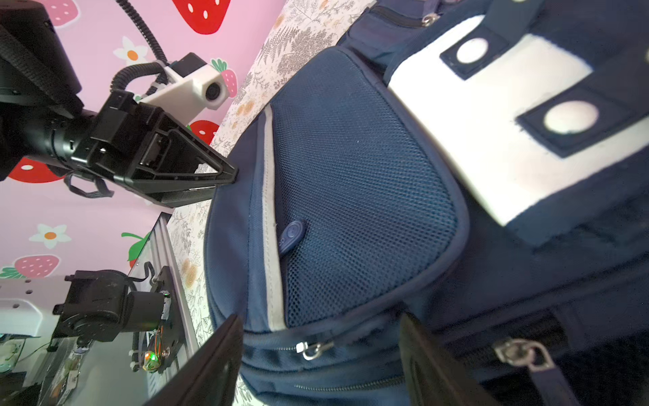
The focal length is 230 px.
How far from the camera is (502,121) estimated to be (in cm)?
9.9

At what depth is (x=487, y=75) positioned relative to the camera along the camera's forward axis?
0.361ft

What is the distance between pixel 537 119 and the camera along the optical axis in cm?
9.1

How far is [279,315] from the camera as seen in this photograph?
0.119m

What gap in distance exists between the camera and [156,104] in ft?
0.700

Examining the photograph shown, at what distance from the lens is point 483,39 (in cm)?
11.8

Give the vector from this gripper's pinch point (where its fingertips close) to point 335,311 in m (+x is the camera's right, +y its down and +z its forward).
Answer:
(0.008, -0.001, 0.013)

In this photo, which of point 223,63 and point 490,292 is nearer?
point 490,292

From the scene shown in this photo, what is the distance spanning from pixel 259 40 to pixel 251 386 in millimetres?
751

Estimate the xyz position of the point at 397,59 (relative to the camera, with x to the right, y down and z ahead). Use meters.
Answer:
(0.051, -0.087, 0.152)

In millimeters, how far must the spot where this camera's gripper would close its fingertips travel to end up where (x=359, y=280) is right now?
27

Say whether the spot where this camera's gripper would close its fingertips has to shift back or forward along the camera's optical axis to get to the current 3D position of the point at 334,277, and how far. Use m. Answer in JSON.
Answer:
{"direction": "forward", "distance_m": 0.020}

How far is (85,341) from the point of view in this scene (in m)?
0.343

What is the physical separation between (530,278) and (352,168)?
0.090 m

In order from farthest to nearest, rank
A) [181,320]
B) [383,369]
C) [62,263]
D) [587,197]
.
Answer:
1. [62,263]
2. [181,320]
3. [383,369]
4. [587,197]

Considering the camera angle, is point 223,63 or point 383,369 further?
point 223,63

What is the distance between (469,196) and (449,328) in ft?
0.172

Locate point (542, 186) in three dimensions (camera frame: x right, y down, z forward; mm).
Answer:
(81, -4, 83)

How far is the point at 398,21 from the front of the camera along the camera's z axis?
0.190 metres

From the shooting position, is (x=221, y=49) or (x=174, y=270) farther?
(x=221, y=49)

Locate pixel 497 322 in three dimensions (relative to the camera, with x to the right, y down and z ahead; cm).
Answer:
(6.5, 4.3, 8.4)

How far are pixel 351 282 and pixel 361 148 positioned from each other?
0.244 ft

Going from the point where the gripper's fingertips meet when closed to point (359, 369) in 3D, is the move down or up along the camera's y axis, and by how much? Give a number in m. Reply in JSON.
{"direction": "down", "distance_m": 0.022}

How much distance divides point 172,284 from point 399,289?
0.518 m

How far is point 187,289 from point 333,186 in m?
0.425

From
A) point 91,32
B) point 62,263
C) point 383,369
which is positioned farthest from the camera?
point 62,263

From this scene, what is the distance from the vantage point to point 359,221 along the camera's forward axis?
12.0 centimetres
